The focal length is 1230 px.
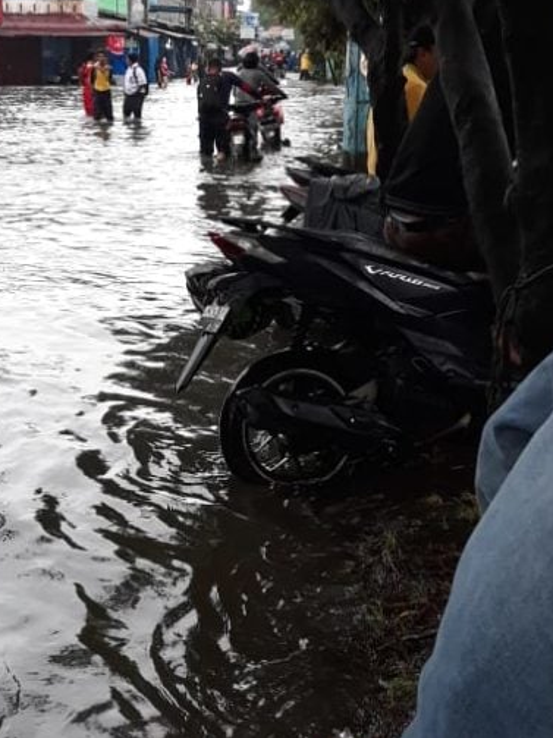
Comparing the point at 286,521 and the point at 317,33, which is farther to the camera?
the point at 317,33

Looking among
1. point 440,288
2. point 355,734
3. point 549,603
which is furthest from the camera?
point 440,288

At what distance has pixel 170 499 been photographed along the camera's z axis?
5137 mm

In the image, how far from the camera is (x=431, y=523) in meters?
4.97

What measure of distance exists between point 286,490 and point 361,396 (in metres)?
0.51

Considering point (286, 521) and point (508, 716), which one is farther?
point (286, 521)

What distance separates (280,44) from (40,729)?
76.4 metres

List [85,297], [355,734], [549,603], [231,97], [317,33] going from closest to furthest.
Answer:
1. [549,603]
2. [355,734]
3. [85,297]
4. [317,33]
5. [231,97]

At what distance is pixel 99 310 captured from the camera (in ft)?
28.3

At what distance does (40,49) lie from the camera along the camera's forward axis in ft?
172

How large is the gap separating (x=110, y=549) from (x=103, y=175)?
42.8 ft

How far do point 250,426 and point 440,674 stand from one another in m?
4.27

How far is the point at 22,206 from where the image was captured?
13.8 meters

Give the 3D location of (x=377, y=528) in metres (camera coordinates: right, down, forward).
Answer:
(0.40, 0.64, 4.92)

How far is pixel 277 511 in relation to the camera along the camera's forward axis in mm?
5051

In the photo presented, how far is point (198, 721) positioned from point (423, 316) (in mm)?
2140

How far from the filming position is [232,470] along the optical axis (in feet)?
17.4

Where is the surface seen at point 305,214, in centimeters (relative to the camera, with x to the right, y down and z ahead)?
(17, -92, 759)

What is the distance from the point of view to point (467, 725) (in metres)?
0.90

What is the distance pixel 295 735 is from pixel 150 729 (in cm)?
41

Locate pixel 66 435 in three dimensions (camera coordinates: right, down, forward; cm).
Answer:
(-102, 32, 595)

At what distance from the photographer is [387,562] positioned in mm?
4534

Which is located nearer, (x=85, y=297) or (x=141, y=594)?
(x=141, y=594)
